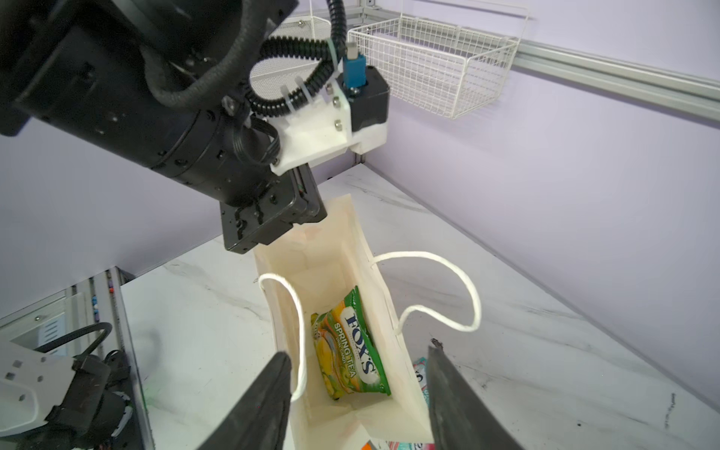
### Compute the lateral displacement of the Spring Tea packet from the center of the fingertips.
0.007 m left to line up with the Spring Tea packet.

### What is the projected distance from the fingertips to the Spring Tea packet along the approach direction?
Still 0.181 m.

